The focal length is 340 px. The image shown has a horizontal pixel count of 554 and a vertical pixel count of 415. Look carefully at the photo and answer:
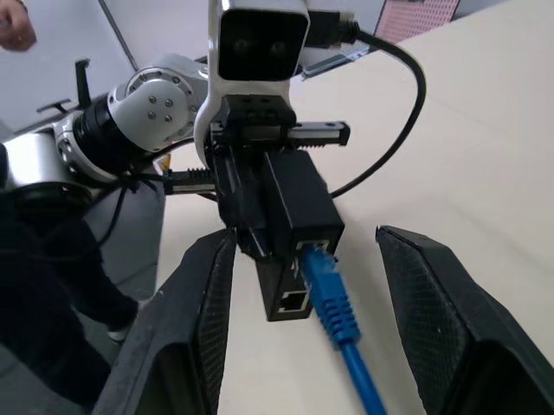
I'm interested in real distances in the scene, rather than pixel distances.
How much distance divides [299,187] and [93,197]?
240 millimetres

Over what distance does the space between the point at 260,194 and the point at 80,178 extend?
8.19 inches

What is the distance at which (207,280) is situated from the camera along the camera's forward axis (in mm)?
70

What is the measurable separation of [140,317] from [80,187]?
10.19 inches

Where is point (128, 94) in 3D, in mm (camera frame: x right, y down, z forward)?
(-102, -80, 240)

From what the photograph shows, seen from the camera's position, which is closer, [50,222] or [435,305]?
[435,305]

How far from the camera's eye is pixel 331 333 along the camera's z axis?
0.093 meters

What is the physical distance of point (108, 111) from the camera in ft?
0.816

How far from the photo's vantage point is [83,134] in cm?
25.7

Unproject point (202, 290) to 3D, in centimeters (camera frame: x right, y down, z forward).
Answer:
(-1.4, 1.6, 6.8)

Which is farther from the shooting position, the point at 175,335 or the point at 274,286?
the point at 274,286

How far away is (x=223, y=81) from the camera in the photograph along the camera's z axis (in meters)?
0.175

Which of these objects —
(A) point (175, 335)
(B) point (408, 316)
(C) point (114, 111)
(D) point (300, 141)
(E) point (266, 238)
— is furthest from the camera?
(C) point (114, 111)

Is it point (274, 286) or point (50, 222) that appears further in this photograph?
point (50, 222)

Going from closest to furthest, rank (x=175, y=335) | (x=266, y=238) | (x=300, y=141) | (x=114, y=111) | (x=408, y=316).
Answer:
(x=175, y=335) < (x=408, y=316) < (x=266, y=238) < (x=300, y=141) < (x=114, y=111)

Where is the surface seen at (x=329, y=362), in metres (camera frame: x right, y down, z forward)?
(0.037, 0.102, 0.223)

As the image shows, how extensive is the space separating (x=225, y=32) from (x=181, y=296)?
4.96 inches

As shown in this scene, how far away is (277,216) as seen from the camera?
0.123 meters

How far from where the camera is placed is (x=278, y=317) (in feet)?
0.461

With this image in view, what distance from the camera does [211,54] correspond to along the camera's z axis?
166mm

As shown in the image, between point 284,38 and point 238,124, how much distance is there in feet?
0.144

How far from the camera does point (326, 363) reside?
22.2 cm

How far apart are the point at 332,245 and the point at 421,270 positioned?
4.7 cm
